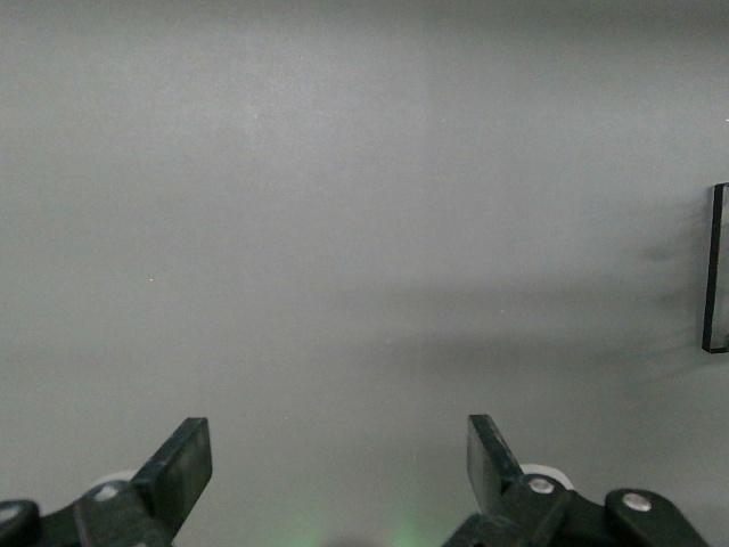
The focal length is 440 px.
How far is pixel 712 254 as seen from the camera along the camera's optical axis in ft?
1.875

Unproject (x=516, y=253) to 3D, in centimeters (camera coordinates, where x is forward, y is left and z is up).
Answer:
(57.3, -19.3, 3.2)

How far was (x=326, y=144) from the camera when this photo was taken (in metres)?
0.542

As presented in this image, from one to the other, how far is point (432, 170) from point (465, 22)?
0.566ft

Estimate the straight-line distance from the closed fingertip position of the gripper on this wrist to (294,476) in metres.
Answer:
0.543

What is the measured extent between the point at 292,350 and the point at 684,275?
532 mm

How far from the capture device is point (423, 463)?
0.641 metres

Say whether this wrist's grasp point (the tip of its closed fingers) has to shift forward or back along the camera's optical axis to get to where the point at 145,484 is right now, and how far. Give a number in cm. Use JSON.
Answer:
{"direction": "back", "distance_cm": 5.0}

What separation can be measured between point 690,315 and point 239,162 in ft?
2.058

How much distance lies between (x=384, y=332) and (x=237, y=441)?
26.8cm

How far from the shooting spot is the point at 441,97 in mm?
530

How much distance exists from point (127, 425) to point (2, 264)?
0.888ft

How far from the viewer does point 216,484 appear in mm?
649

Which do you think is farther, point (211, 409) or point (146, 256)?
point (211, 409)

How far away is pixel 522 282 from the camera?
58.1 centimetres

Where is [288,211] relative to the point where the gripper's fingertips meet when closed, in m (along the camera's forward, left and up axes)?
(0.396, 0.090, 0.147)

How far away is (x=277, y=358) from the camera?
605mm

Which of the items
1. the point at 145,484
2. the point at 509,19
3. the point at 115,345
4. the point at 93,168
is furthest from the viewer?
the point at 115,345

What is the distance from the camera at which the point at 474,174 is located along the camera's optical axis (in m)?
0.550

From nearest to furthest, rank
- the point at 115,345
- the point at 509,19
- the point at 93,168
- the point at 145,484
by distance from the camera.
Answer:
the point at 145,484 → the point at 509,19 → the point at 93,168 → the point at 115,345

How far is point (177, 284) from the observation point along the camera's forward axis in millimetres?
582

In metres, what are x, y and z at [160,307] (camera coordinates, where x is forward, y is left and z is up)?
(0.589, 0.279, -0.038)

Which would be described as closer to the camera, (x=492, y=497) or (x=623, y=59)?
(x=492, y=497)

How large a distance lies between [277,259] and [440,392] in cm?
28.9

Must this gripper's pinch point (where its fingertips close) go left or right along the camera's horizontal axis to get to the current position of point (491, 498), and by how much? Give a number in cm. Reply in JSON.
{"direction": "right", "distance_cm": 4.5}

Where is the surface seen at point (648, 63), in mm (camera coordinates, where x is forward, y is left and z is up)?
(521, -334, 256)
